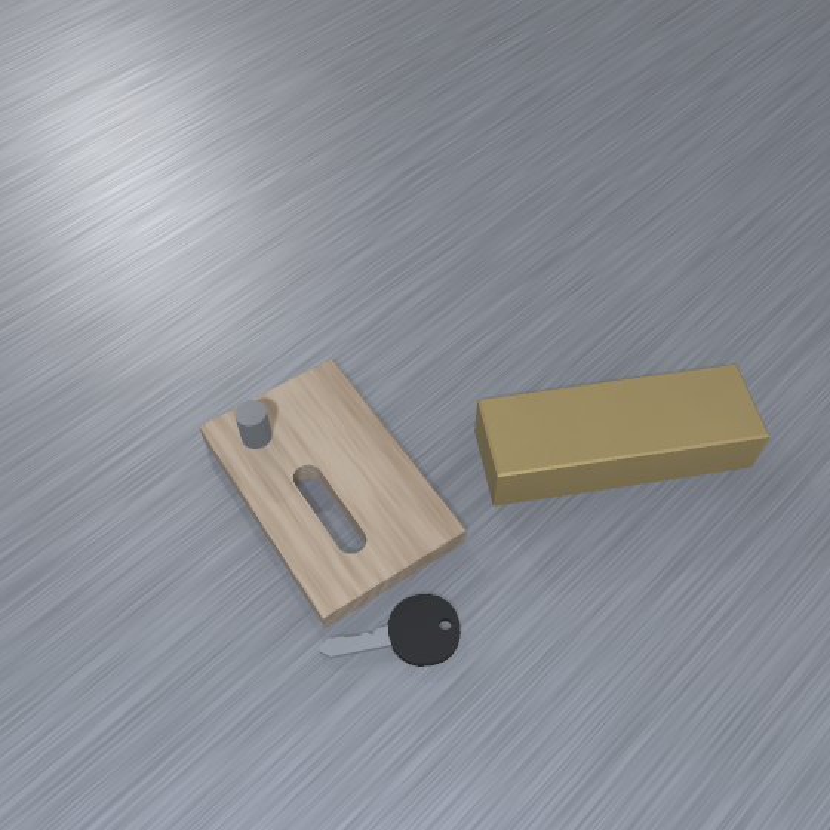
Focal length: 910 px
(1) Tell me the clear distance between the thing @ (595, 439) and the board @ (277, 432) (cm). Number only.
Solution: 1.5
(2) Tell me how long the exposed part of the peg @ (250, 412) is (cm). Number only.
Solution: 1.4
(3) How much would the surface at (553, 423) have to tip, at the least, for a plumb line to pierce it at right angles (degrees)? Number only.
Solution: 0
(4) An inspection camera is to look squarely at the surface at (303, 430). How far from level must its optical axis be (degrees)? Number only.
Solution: 90
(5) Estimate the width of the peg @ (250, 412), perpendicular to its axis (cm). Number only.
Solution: 1.1
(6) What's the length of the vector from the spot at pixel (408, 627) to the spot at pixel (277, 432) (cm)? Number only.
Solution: 8.3
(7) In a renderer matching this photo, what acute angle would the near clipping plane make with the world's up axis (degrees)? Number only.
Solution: 56
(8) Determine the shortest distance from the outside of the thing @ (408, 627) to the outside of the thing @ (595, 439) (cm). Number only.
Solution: 3.9
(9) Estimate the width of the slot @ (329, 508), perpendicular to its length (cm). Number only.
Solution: 1.0
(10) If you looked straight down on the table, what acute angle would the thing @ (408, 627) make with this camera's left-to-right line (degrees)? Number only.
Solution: 20
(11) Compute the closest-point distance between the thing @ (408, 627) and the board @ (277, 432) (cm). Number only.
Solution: 0.4
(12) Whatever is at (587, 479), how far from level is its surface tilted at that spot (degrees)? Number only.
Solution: 90
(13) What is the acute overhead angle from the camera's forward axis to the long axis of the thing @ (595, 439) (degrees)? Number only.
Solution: 80
